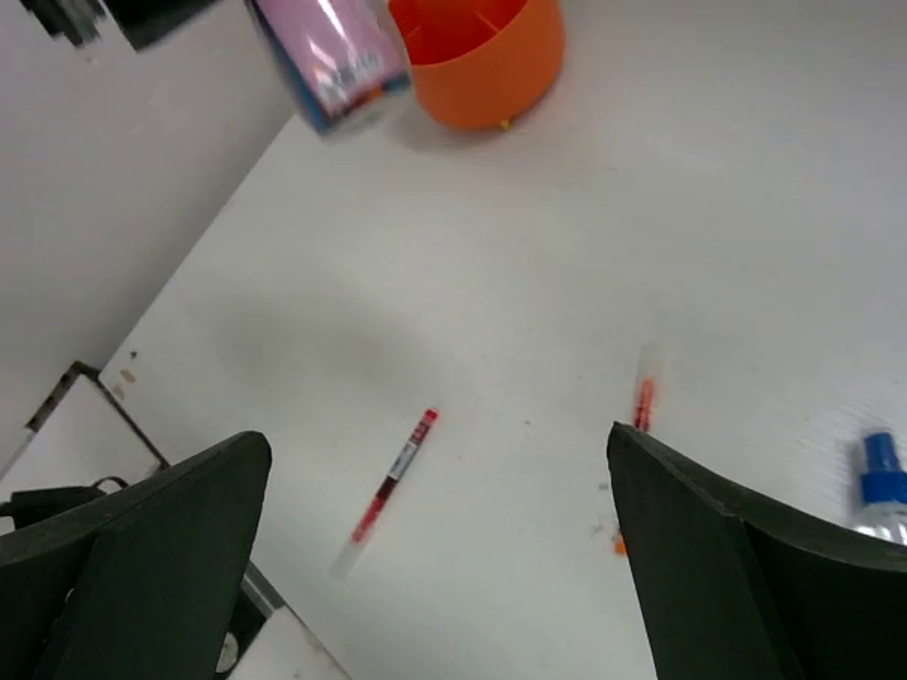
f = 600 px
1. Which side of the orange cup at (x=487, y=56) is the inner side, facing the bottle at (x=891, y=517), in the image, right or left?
right
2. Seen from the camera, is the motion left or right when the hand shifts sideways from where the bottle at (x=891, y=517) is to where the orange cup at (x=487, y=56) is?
left
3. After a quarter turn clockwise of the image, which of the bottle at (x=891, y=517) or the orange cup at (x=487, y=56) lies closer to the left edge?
the bottle
